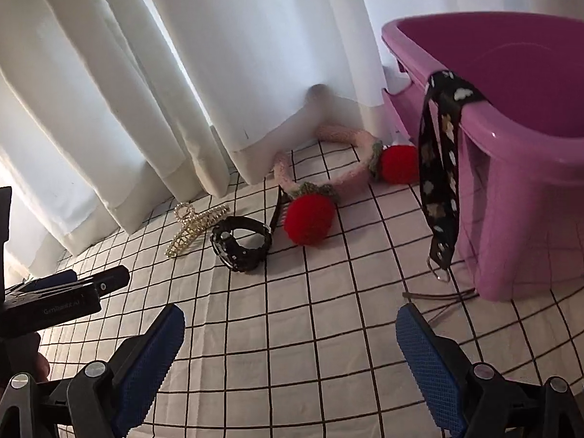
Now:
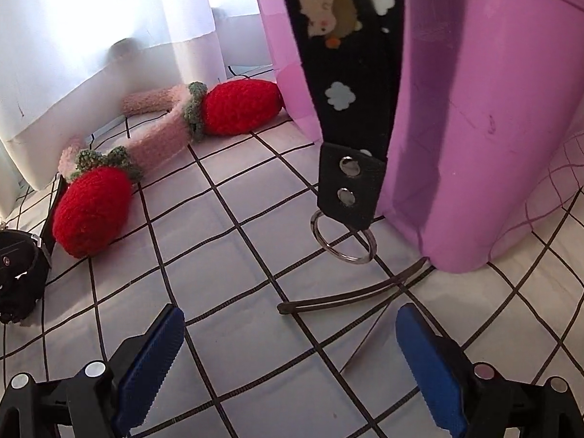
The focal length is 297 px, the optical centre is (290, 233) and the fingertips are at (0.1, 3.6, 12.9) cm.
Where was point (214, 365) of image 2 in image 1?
[367, 312]
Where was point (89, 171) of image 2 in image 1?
[308, 195]
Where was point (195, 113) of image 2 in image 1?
[375, 166]
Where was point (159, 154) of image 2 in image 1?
[351, 189]
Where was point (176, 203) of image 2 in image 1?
[360, 224]
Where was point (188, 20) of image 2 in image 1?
[371, 92]
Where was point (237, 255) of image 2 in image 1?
[390, 264]
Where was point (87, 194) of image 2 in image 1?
[309, 212]
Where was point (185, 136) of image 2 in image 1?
[367, 179]
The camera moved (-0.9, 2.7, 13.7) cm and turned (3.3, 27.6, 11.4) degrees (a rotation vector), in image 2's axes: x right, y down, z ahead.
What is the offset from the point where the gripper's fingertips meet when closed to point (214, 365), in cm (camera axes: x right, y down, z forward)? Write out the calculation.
Match in image 1: (367, 312)
Lens distortion: too large to triangulate
Depth ~ 10.2 cm
Right of the camera ~ -2.9 cm
Down from the camera ~ 5.0 cm
From the fingertips = (right, down, depth) - fingertips = (-2.9, 5.0, 10.2) - (0.1, 3.6, 12.9) = (-3.0, 1.4, -2.7) cm
Would the fingertips close on that exact spot? maybe
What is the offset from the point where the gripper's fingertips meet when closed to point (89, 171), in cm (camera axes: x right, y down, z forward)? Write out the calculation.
Match in image 1: (308, 195)
Lens distortion: too large to triangulate
Depth ~ 15.1 cm
Right of the camera ~ -12.5 cm
Down from the camera ~ -3.9 cm
From the fingertips = (right, down, depth) - fingertips = (-12.5, -3.9, 15.1) - (0.1, 3.6, 12.9) = (-12.6, -7.5, 2.2) cm
Would the fingertips close on that exact spot? no
